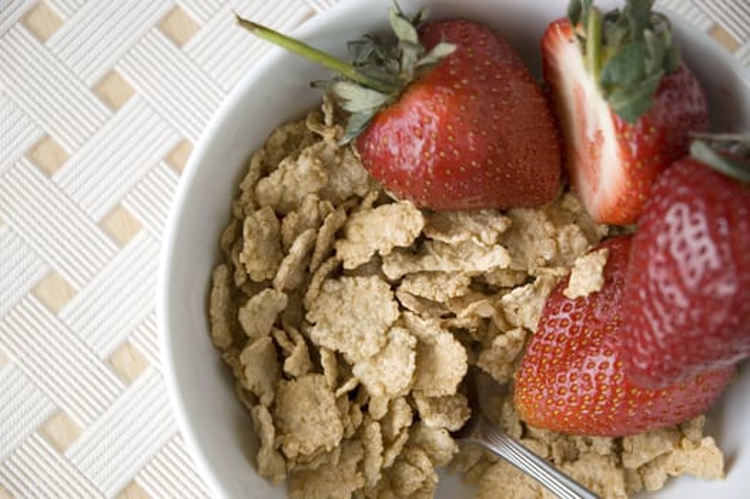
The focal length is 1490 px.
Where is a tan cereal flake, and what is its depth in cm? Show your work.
Position in the image: (447, 258)
Edges: (384, 263), (509, 255)
Apparent span = sqrt((509 - 384)**2 + (263 - 255)**2) = 125 px
True span ~ 2.8 cm
Distance from the camera = focal length * true span / apparent span = 1490 * 2.8 / 125 = 33.4 cm
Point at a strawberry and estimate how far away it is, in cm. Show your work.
Position in the image: (448, 117)
Edges: (245, 23), (559, 183)
Apparent span = sqrt((559 - 245)**2 + (183 - 23)**2) = 352 px
True span ~ 7.4 cm
Distance from the camera = focal length * true span / apparent span = 1490 * 7.4 / 352 = 31.3 cm
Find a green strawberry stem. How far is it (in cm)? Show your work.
Position in the image: (315, 56)
Edges: (235, 16), (395, 91)
Apparent span = sqrt((395 - 235)**2 + (91 - 16)**2) = 177 px
True span ~ 3.6 cm
Distance from the camera = focal length * true span / apparent span = 1490 * 3.6 / 177 = 30.3 cm
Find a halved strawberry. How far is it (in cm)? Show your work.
Position in the image: (598, 369)
Edges: (541, 324), (680, 421)
Apparent span = sqrt((680 - 541)**2 + (421 - 324)**2) = 169 px
True span ~ 3.7 cm
Distance from the camera = focal length * true span / apparent span = 1490 * 3.7 / 169 = 32.6 cm
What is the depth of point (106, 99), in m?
0.377
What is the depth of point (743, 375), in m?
0.336
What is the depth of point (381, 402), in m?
0.328
